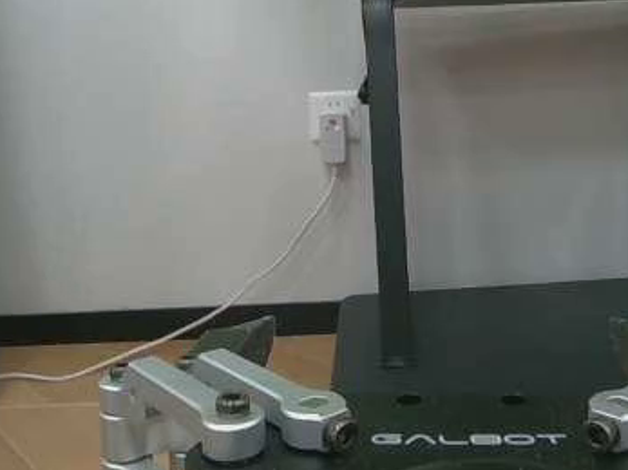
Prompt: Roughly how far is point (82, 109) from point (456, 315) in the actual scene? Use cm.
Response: 73.1 cm

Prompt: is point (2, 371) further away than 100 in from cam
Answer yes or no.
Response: no

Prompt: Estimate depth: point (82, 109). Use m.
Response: 1.273 m

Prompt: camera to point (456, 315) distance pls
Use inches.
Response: 43.5 in

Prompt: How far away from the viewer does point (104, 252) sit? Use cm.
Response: 133.5 cm

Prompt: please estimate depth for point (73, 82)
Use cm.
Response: 126.3 cm

